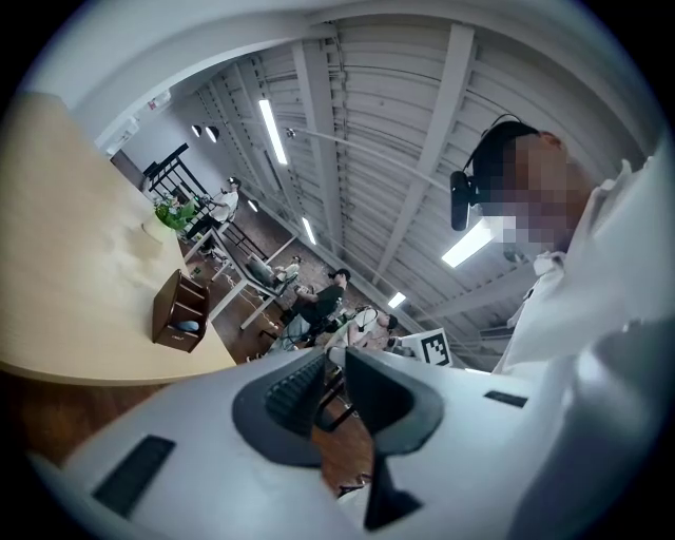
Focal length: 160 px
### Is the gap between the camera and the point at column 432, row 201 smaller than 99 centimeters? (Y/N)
N

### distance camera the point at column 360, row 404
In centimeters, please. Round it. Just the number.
8

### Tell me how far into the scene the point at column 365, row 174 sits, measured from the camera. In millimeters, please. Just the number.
2264

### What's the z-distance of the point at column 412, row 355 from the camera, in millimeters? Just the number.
219

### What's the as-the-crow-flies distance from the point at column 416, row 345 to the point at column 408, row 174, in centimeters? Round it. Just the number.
219

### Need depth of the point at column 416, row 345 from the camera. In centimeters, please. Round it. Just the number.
22

